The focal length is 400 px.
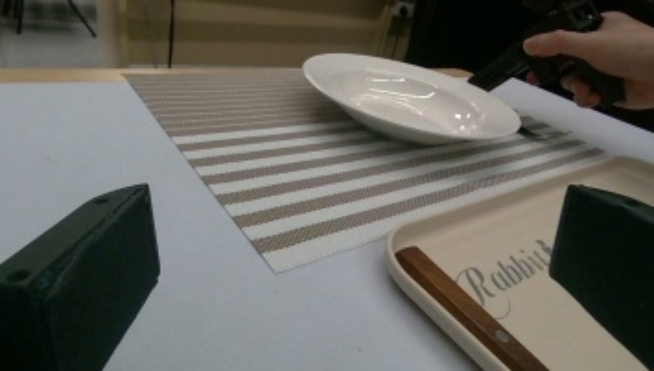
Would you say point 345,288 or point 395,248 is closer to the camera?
point 345,288

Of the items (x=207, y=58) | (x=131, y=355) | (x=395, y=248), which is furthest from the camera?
(x=207, y=58)

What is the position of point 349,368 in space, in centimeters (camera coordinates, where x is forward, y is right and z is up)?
(16.0, 0.9, -7.4)

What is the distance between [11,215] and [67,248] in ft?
0.582

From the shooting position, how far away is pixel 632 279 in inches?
3.13

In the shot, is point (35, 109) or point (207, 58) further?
point (207, 58)

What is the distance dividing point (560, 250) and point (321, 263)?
13.0 cm

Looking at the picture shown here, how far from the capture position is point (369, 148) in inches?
13.57

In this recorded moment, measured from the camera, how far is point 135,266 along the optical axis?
0.079 meters

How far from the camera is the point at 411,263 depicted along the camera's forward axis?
0.202 m

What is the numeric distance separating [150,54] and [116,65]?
0.598 ft

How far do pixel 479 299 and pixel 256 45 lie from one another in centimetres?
165.1

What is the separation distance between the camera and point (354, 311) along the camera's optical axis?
0.187m

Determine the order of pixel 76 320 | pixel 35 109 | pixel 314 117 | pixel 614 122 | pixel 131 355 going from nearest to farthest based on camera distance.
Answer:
pixel 76 320 → pixel 131 355 → pixel 35 109 → pixel 314 117 → pixel 614 122

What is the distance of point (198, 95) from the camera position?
0.372 meters

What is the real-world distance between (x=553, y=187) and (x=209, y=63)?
1.503 meters

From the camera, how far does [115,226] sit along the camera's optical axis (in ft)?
0.235

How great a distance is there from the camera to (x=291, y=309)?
18.0cm

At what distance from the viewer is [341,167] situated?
0.306 meters

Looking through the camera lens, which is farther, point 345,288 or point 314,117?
point 314,117

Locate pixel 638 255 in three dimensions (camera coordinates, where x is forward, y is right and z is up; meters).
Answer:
(0.079, 0.060, -0.013)

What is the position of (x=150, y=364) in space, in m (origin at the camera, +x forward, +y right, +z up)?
(0.144, -0.066, -0.066)

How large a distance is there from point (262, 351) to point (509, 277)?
14.7cm
